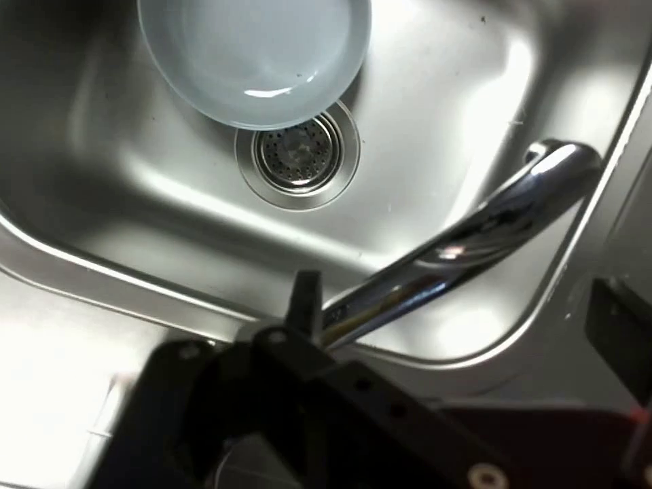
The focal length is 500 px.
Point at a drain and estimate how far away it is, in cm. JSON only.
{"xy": [297, 160], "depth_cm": 48.6}
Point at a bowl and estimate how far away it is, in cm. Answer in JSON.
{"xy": [258, 58], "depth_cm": 45.4}
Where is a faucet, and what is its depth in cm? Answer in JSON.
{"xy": [412, 287], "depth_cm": 18.5}
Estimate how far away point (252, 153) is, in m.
0.479
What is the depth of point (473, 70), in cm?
48.5
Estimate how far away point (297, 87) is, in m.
0.461
